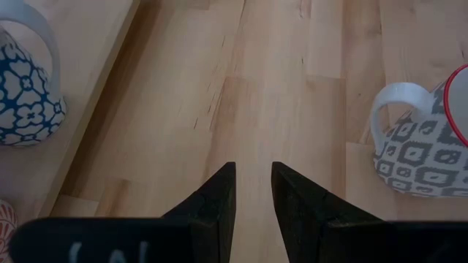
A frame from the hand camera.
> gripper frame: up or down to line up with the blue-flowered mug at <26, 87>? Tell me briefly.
Go up.
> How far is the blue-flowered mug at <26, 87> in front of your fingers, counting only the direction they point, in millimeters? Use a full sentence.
The approach depth from the fingertips to the blue-flowered mug at <26, 87> is about 68 mm.
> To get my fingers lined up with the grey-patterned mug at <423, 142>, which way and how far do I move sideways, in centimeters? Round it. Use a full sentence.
Relative to the jaws, the side-to-side position of the grey-patterned mug at <423, 142> is 12 cm right.
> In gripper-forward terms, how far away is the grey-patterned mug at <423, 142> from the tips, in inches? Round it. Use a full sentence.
The grey-patterned mug at <423, 142> lies ahead of the gripper tips, along the gripper axis, by 2 in.
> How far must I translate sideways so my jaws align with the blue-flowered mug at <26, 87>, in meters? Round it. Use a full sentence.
Taken left-right from the claw, the blue-flowered mug at <26, 87> is located 0.16 m left.
